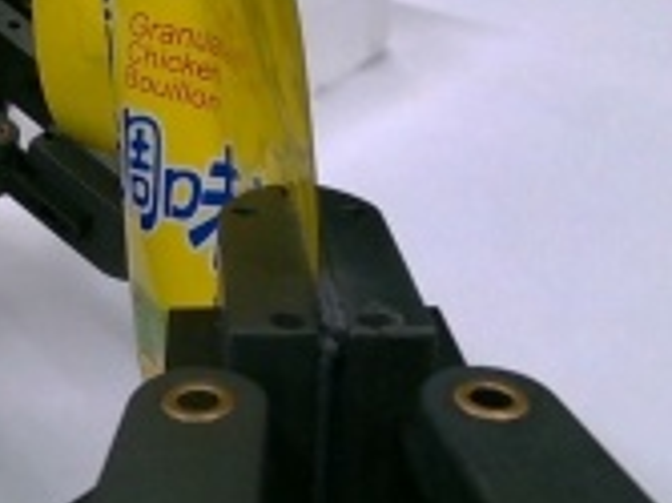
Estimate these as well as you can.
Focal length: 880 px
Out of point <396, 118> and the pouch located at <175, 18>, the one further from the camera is point <396, 118>.
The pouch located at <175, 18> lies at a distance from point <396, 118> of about 31 centimeters.
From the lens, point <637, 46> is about 46 centimeters away.
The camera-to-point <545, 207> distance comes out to 35 centimeters.
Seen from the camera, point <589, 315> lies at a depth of 30 centimeters.
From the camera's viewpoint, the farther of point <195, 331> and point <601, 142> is point <601, 142>.
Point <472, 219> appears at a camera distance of 35 centimeters.
